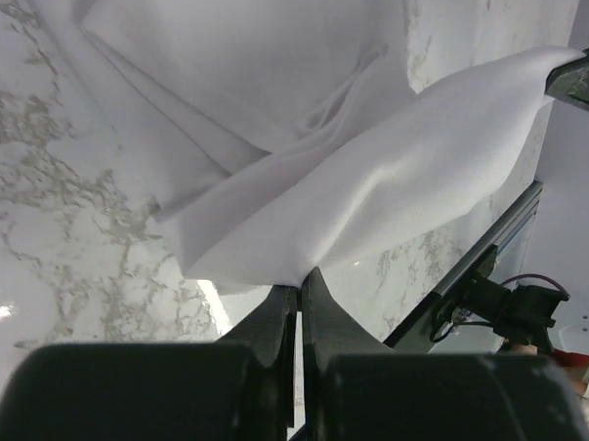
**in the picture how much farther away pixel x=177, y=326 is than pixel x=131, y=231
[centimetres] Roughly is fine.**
5

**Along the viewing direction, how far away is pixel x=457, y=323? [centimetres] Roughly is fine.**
63

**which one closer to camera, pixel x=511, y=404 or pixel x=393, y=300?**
pixel x=511, y=404

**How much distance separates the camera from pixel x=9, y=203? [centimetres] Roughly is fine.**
17

